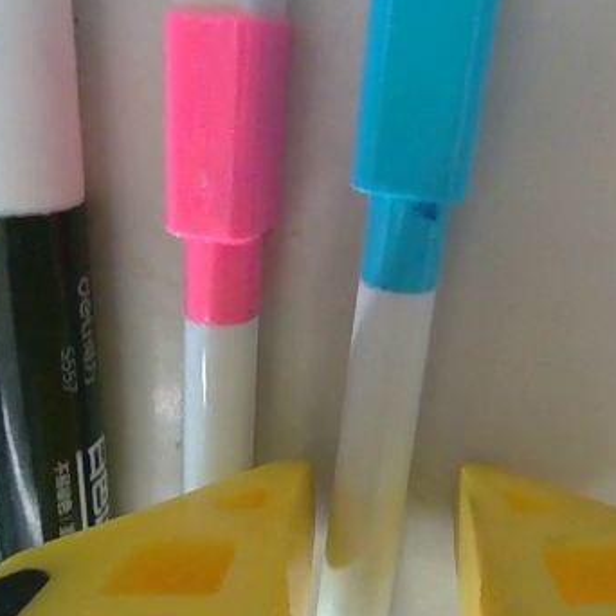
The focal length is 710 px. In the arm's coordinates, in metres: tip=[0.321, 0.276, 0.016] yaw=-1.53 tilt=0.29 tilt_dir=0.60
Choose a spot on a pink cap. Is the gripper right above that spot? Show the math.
Pink cap: pixel (226, 126)
Where the gripper would land: (384, 496)
Offset right in the picture ≈ -0.016 m
Offset up in the picture ≈ 0.049 m
Picture right, in the arm's axes = (cos(yaw), sin(yaw)) = (cos(-1.53), sin(-1.53)) = (0.041, -0.999)
Picture up, in the arm's axes = (-sin(yaw), cos(yaw)) = (0.999, 0.041)
Move = offset right × picture right + offset up × picture up = -0.016 × (0.041, -0.999) + 0.049 × (0.999, 0.041) = (0.048, 0.018) m
Goal = tip + move = (0.321, 0.276) + (0.048, 0.018) = (0.369, 0.294) m
Distance to move = √(0.048² + 0.018²) = 0.051 m
Lined up (within 0.02 m)? 0.051 ≥ 0.02, so no
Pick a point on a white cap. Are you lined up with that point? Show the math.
White cap: pixel (2, 63)
Where the gripper would land: (384, 496)
Offset right in the picture ≈ -0.041 m
Offset up in the picture ≈ 0.055 m
Picture right, in the arm's axes = (cos(yaw), sin(yaw)) = (cos(-1.53), sin(-1.53)) = (0.041, -0.999)
Picture up, in the arm's axes = (-sin(yaw), cos(yaw)) = (0.999, 0.041)
Move = offset right × picture right + offset up × picture up = -0.041 × (0.041, -0.999) + 0.055 × (0.999, 0.041) = (0.053, 0.043) m
Goal = tip + move = (0.321, 0.276) + (0.053, 0.043) = (0.374, 0.319) m
Distance to move = √(0.053² + 0.043²) = 0.068 m
Lined up (within 0.02 m)? 0.068 ≥ 0.02, so no
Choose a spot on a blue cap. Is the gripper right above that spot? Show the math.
Blue cap: pixel (424, 81)
Where the gripper would land: (384, 496)
Offset right in the picture ≈ 0.005 m
Offset up in the picture ≈ 0.053 m
Picture right, in the arm's axes = (cos(yaw), sin(yaw)) = (cos(-1.53), sin(-1.53)) = (0.041, -0.999)
Picture up, in the arm's axes = (-sin(yaw), cos(yaw)) = (0.999, 0.041)
Move = offset right × picture right + offset up × picture up = 0.005 × (0.041, -0.999) + 0.053 × (0.999, 0.041) = (0.053, -0.003) m
Goal = tip + move = (0.321, 0.276) + (0.053, -0.003) = (0.374, 0.273) m
Distance to move = √(0.053² + (-0.003)²) = 0.053 m
Lined up (within 0.02 m)? 0.053 ≥ 0.02, so no
